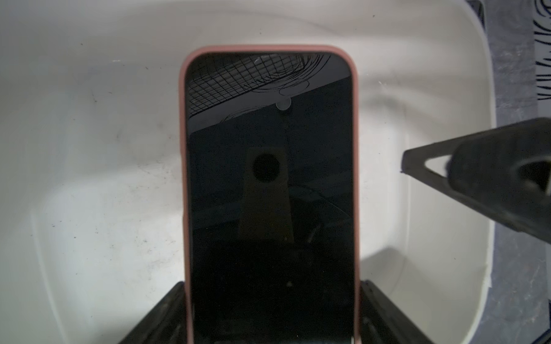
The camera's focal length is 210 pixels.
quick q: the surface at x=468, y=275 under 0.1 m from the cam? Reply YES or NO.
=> NO
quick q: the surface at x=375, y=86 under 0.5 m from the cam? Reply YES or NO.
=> YES
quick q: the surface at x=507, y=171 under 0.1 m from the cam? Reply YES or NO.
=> YES
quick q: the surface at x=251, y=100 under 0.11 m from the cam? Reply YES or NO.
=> YES
